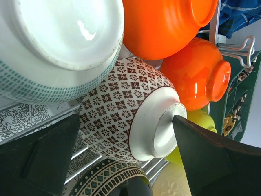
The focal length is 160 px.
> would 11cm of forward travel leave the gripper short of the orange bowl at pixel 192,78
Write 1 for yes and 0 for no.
0
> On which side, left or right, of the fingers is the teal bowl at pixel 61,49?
left
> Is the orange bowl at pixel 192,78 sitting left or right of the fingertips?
right
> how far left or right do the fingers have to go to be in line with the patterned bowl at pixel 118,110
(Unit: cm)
left by 0.6cm
